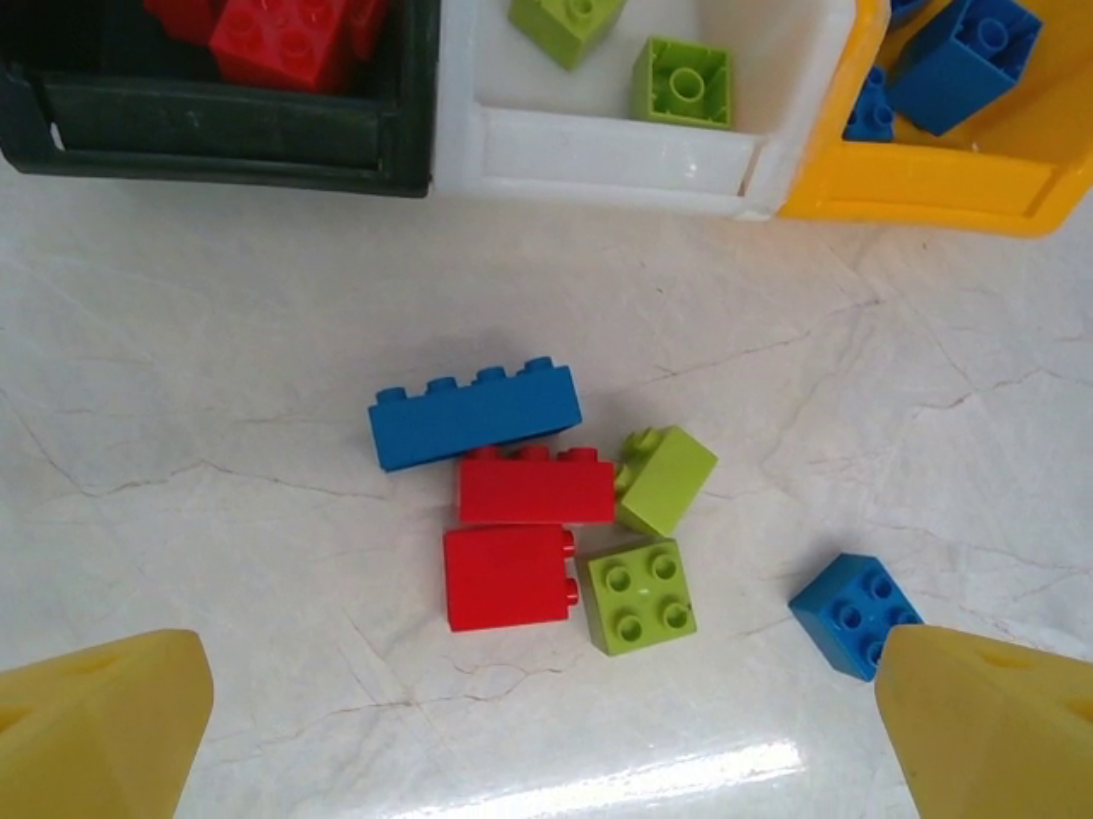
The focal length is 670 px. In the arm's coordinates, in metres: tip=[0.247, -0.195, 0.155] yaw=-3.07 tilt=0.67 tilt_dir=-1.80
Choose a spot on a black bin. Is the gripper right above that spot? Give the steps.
Black bin: pixel (105, 98)
Where the gripper would land: (451, 592)
Error right in the picture: about -0.100 m
Error up in the picture: about 0.135 m
Picture right, in the arm's axes = (cos(yaw), sin(yaw)) = (cos(-3.07), sin(-3.07)) = (-0.997, -0.072)
Picture up, in the arm's axes = (-sin(yaw), cos(yaw)) = (0.072, -0.997)
Move = error right * picture right + error up * picture up = -0.100 * (-0.997, -0.072) + 0.135 * (0.072, -0.997) = (0.109, -0.127) m
New position = tip + move = (0.247, -0.195) + (0.109, -0.127) = (0.356, -0.322) m
Distance to move = sqrt(0.109^2 + (-0.127)^2) = 0.167 m
Lined up (within 0.02 m)? 0.167 >= 0.02, so no
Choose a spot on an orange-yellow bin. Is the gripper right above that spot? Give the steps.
Orange-yellow bin: pixel (1011, 171)
Where the gripper would land: (451, 592)
Error right in the picture: about 0.197 m
Error up in the picture: about 0.145 m
Picture right, in the arm's axes = (cos(yaw), sin(yaw)) = (cos(-3.07), sin(-3.07)) = (-0.997, -0.072)
Picture up, in the arm's axes = (-sin(yaw), cos(yaw)) = (0.072, -0.997)
Move = error right * picture right + error up * picture up = 0.197 * (-0.997, -0.072) + 0.145 * (0.072, -0.997) = (-0.186, -0.159) m
New position = tip + move = (0.247, -0.195) + (-0.186, -0.159) = (0.061, -0.354) m
Distance to move = sqrt((-0.186)^2 + (-0.159)^2) = 0.245 m
Lined up (within 0.02 m)? 0.245 >= 0.02, so no
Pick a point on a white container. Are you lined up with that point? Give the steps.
White container: pixel (530, 128)
Where the gripper would land: (451, 592)
Error right in the picture: about 0.019 m
Error up in the picture: about 0.141 m
Picture right, in the arm's axes = (cos(yaw), sin(yaw)) = (cos(-3.07), sin(-3.07)) = (-0.997, -0.072)
Picture up, in the arm's axes = (-sin(yaw), cos(yaw)) = (0.072, -0.997)
Move = error right * picture right + error up * picture up = 0.019 * (-0.997, -0.072) + 0.141 * (0.072, -0.997) = (-0.009, -0.142) m
New position = tip + move = (0.247, -0.195) + (-0.009, -0.142) = (0.238, -0.337) m
Distance to move = sqrt((-0.009)^2 + (-0.142)^2) = 0.142 m
Lined up (within 0.02 m)? 0.142 >= 0.02, so no
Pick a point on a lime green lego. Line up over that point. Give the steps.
Lime green lego: pixel (680, 86)
Where the gripper would land: (451, 592)
Error right in the picture: about 0.082 m
Error up in the picture: about 0.182 m
Picture right, in the arm's axes = (cos(yaw), sin(yaw)) = (cos(-3.07), sin(-3.07)) = (-0.997, -0.072)
Picture up, in the arm's axes = (-sin(yaw), cos(yaw)) = (0.072, -0.997)
Move = error right * picture right + error up * picture up = 0.082 * (-0.997, -0.072) + 0.182 * (0.072, -0.997) = (-0.069, -0.187) m
New position = tip + move = (0.247, -0.195) + (-0.069, -0.187) = (0.178, -0.382) m
Distance to move = sqrt((-0.069)^2 + (-0.187)^2) = 0.199 m
Lined up to begin with (within 0.02 m)? 0.199 >= 0.02, so no
